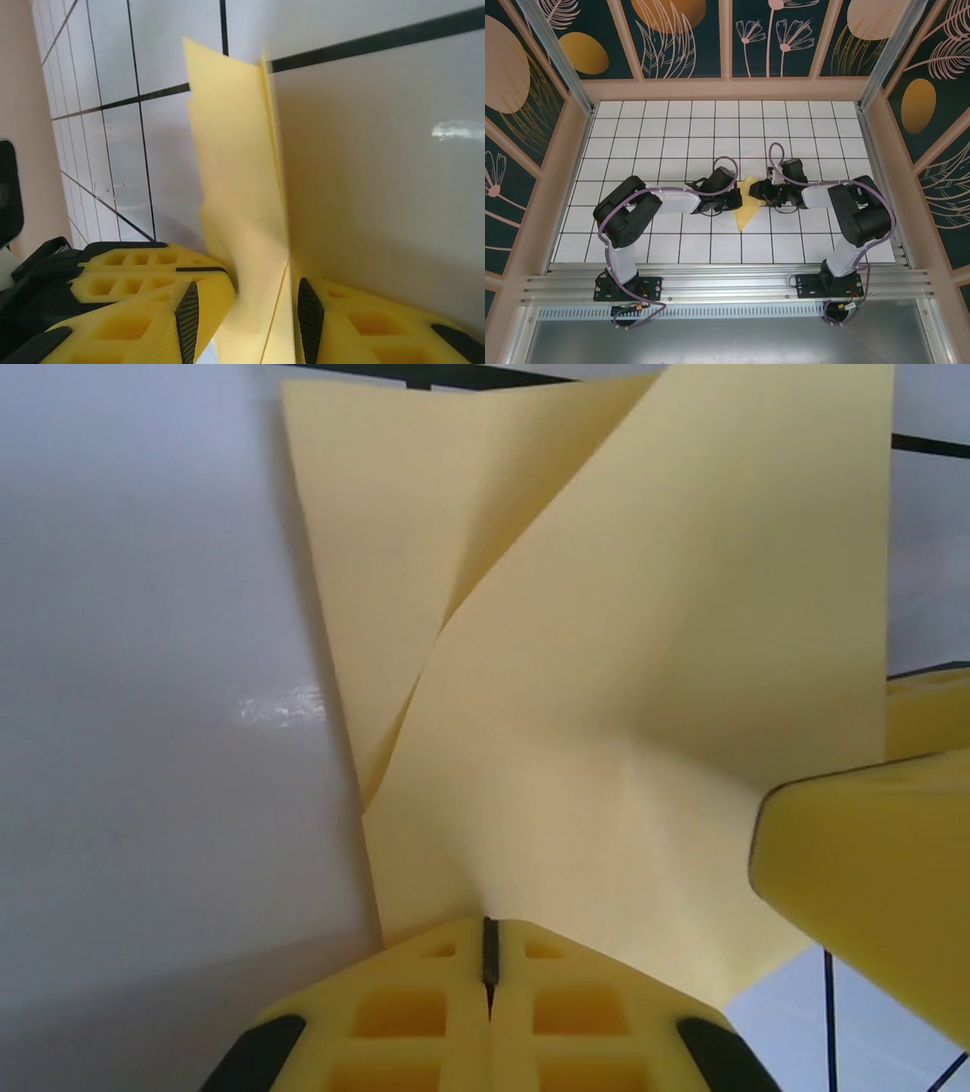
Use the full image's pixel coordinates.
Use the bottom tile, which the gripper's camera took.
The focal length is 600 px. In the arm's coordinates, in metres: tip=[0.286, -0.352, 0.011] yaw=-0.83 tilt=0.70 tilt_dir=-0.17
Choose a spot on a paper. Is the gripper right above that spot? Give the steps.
Paper: pixel (637, 667)
Going straight down, the gripper lands at: (481, 944)
Offset right in the image ≈ 0.033 m
Offset up in the image ≈ 0.045 m
Image right, in the arm's axes = (cos(yaw), sin(yaw)) = (cos(-0.83), sin(-0.83)) = (0.675, -0.738)
Image up, in the arm's axes = (-sin(yaw), cos(yaw)) = (0.738, 0.675)
Move = offset right * image right + offset up * image up = 0.033 * (0.675, -0.738) + 0.045 * (0.738, 0.675) = (0.055, 0.006) m
Goal = tip + move = (0.286, -0.352) + (0.055, 0.006) = (0.341, -0.346) m
Length of the move = sqrt(0.055^2 + 0.006^2) = 0.055 m
Lined up (within 0.02 m)? 0.055 >= 0.02, so no
